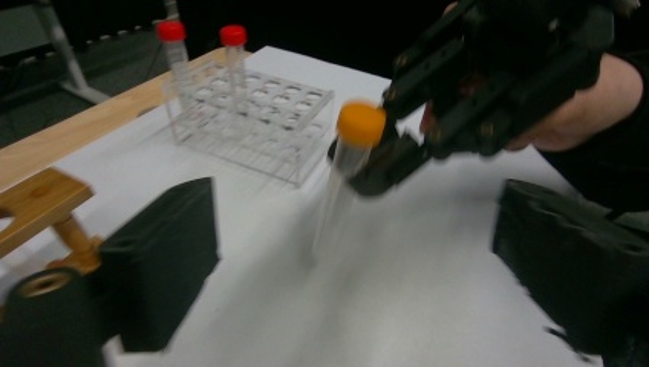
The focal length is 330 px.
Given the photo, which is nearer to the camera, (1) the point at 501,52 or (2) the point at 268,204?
(1) the point at 501,52

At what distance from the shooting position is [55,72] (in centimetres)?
169.1

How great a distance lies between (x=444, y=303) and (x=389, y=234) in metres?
0.073

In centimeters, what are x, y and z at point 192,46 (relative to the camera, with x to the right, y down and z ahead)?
(-56.7, -58.9, 141.4)

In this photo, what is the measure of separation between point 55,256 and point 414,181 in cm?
32.8

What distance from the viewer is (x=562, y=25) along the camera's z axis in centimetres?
14.3

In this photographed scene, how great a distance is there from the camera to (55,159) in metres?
0.368

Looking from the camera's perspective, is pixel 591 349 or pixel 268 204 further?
pixel 268 204

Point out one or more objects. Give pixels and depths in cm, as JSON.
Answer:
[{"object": "tube", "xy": [360, 127], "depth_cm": 14.3}]

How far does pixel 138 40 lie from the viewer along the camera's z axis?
2081 millimetres

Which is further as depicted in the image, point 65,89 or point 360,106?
point 65,89

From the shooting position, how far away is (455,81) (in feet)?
0.610

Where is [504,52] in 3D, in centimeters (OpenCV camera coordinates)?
(8.5, -6.2, 15.6)

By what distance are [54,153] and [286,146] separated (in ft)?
0.925

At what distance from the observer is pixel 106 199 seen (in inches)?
12.00

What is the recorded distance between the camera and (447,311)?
0.251m

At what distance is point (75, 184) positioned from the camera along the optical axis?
0.655 feet

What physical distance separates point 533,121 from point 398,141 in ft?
0.198
